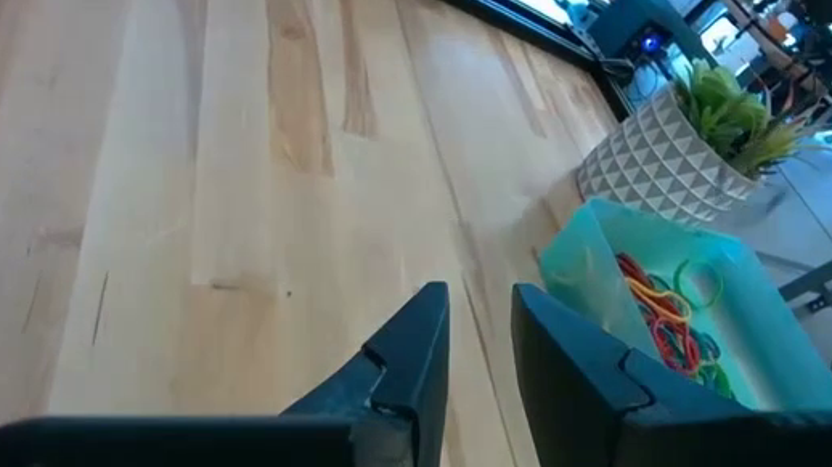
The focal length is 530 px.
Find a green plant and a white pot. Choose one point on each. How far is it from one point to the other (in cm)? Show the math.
Green plant: at (754, 137), depth ≈ 44.8 cm
White pot: at (654, 169), depth ≈ 46.8 cm
Difference across the image ≈ 8.3 cm
Depth difference = 46.8 − 44.8 = 2.0 cm
Distance = √(difference across the image² + depth difference²) = √(8.3² + 2.0²) = 8.5 cm
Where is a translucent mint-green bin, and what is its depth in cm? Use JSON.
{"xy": [774, 368], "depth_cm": 49.3}
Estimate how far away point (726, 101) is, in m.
0.453
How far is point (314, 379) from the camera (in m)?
0.259
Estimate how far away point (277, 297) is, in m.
0.274
